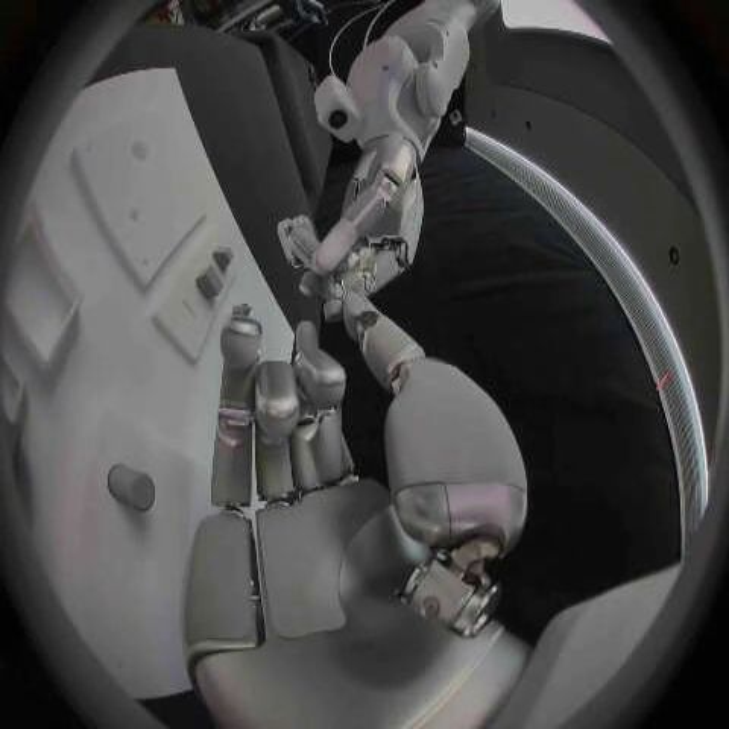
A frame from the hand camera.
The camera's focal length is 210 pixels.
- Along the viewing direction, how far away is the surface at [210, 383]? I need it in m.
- Estimated at 0.164 m.
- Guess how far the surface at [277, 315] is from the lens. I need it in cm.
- Roughly 31.5 cm.
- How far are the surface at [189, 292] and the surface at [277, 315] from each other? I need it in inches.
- I get 6.9 in.
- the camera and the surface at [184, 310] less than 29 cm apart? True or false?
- True.
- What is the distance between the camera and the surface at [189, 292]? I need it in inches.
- Somewhere near 5.5 in.
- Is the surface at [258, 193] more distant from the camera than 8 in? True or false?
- True.
